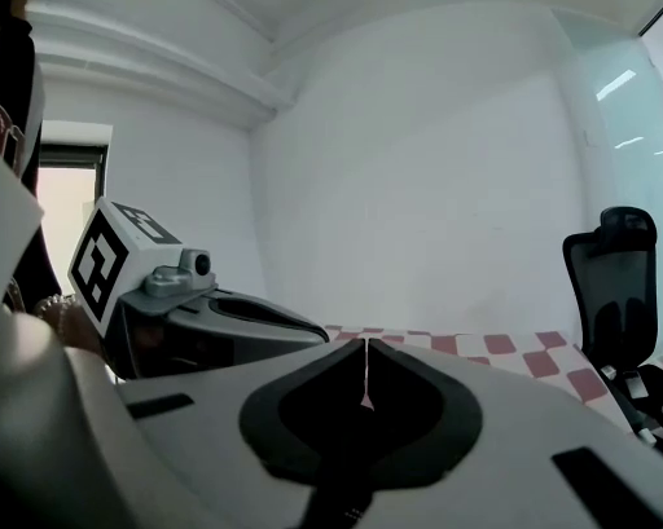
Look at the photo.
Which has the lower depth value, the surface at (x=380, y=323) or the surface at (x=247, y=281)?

the surface at (x=380, y=323)

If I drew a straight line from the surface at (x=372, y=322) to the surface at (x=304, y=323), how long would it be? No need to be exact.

approx. 1.2 metres

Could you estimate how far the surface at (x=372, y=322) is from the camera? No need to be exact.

approx. 1.3 metres

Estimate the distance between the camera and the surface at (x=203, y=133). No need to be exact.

approx. 1.2 metres

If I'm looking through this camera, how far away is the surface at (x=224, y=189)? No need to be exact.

approx. 1.4 metres

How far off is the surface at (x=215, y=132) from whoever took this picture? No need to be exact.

approx. 1.3 metres

